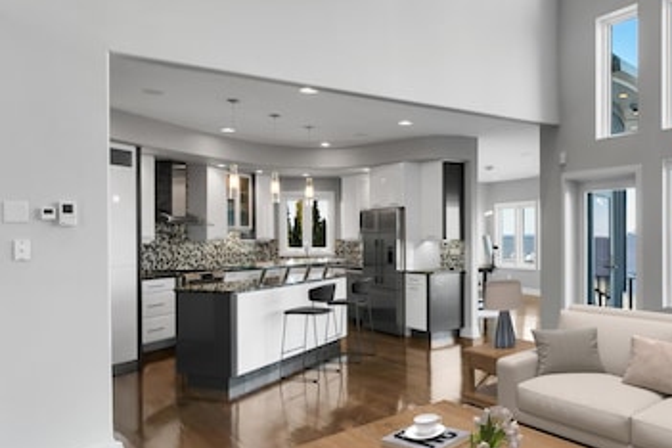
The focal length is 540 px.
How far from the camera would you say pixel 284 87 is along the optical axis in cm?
486

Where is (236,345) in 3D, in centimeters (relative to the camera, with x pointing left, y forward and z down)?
(85, 493, 109)

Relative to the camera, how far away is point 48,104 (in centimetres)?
352

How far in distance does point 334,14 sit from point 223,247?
4.75 meters

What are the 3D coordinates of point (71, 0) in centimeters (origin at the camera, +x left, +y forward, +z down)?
(155, 359, -133)

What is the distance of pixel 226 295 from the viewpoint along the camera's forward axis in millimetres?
5022

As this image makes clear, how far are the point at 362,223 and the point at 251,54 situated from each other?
4.57m

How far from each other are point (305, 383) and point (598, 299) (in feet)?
12.2

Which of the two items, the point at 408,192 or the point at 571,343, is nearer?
the point at 571,343

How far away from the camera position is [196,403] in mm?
4761

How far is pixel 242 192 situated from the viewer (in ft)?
28.0

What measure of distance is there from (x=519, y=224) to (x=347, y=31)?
9491 millimetres

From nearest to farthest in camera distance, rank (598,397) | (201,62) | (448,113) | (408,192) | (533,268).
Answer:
(598,397)
(201,62)
(448,113)
(408,192)
(533,268)

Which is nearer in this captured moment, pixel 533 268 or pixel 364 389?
pixel 364 389

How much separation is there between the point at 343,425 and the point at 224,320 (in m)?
1.55

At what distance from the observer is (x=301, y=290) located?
582cm

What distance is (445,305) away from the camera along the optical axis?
722 cm

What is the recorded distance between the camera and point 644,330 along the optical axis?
3.46 metres

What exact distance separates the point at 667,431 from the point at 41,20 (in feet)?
14.0

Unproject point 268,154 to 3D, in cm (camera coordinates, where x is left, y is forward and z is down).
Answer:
(96, 851, -105)

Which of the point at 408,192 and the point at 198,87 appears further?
the point at 408,192

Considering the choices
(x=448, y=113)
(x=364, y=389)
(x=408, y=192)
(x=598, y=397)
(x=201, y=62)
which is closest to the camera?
(x=598, y=397)

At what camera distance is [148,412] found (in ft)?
15.0
